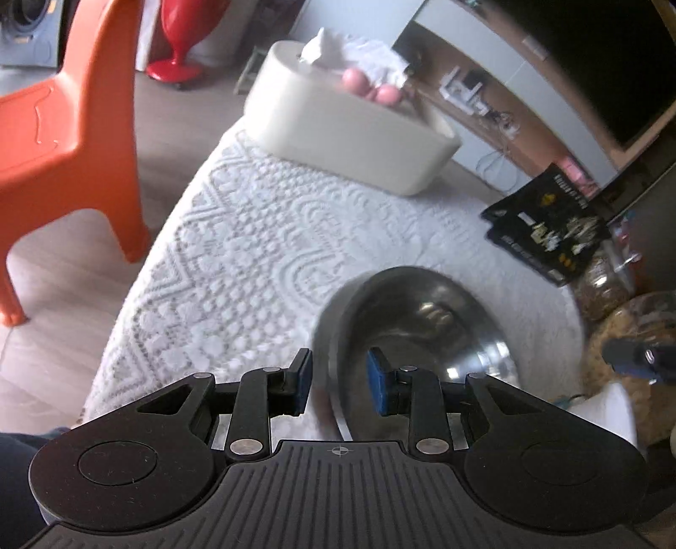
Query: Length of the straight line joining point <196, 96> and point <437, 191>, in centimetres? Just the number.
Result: 102.1
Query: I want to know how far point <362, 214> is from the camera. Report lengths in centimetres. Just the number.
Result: 33.4
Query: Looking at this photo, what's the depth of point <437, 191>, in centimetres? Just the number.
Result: 44.9
